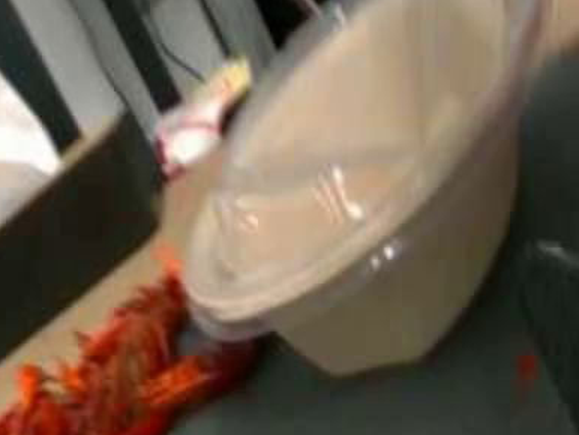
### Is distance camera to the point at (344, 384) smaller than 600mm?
yep

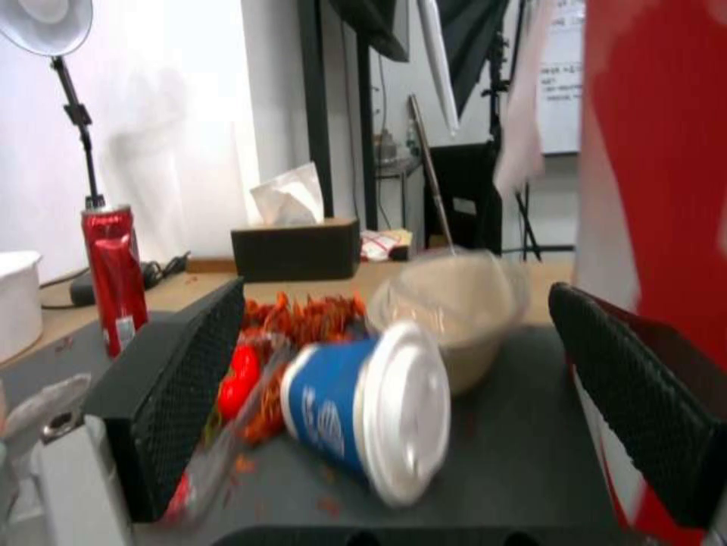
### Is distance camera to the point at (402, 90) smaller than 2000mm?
nope

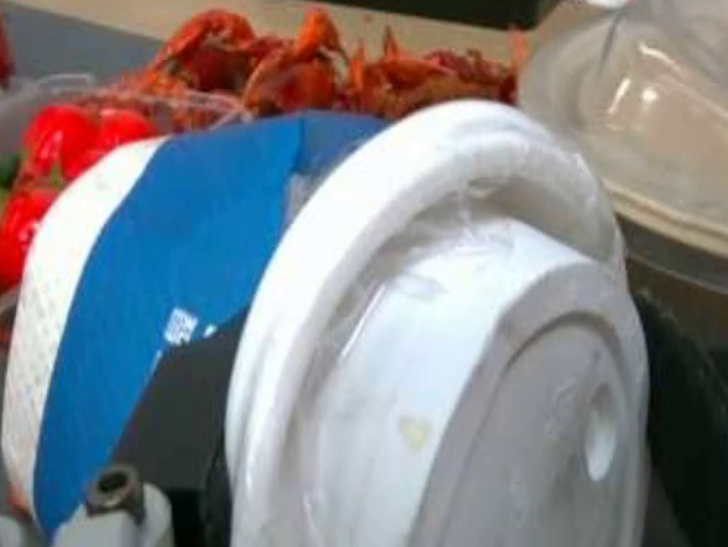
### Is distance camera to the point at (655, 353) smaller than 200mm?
yep

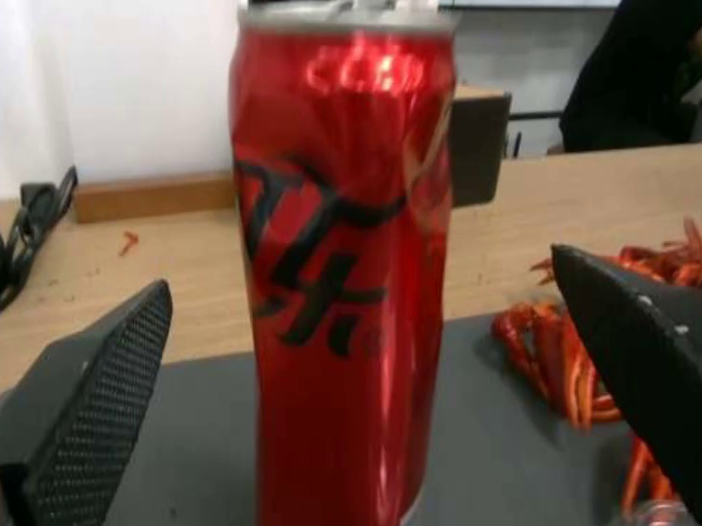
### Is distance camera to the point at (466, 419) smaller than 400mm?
yep

